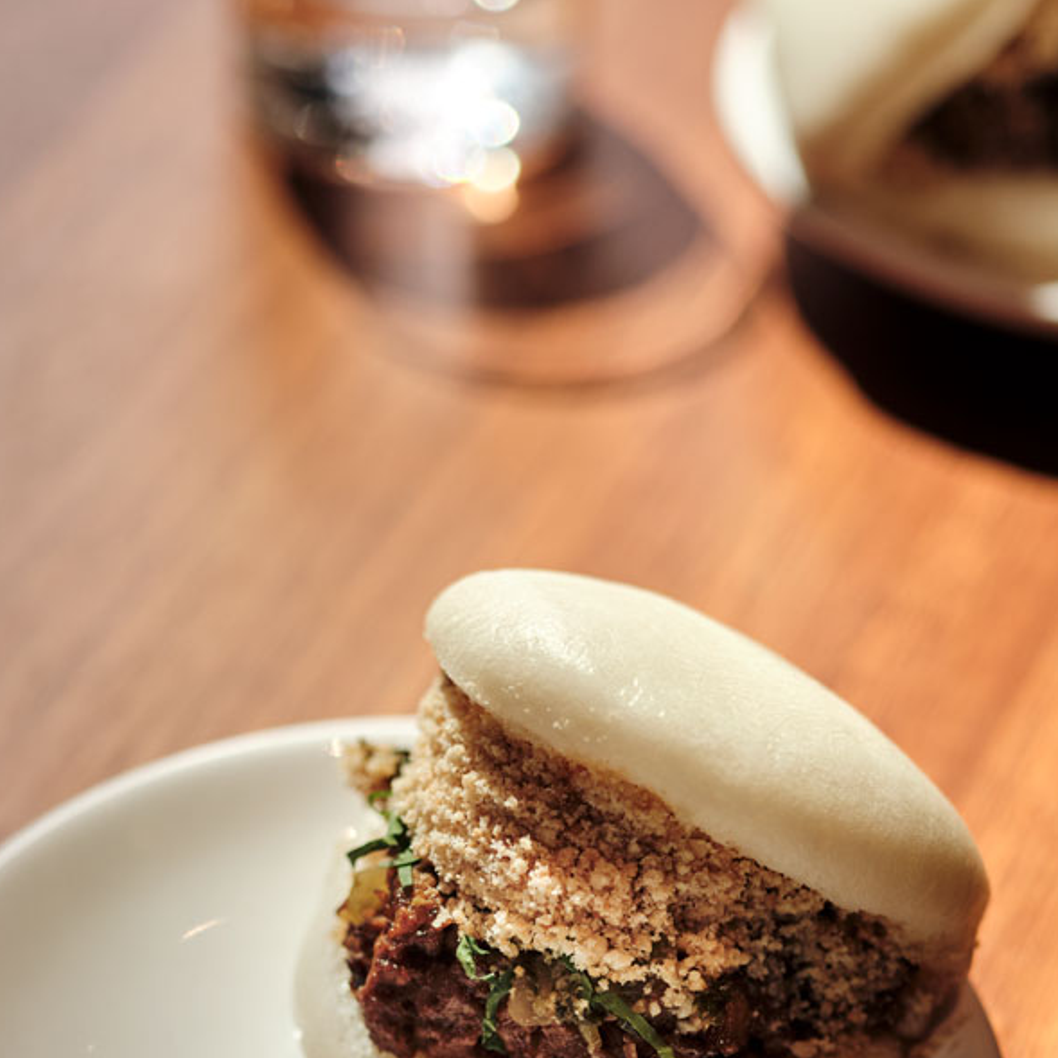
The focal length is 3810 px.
What's the spatial distance between the bao bun at (717, 785) and point (647, 967)? -> 1.1 inches.
What's the z-distance of the bao bun at (717, 785) from the camera? -> 19.9 inches.
Guess how far the top bun half at (717, 740) is from the lens. -> 19.9 inches.
How far would I have to move to get from the top bun half at (717, 740) to point (748, 970) in a straight line? -> 1.5 inches.
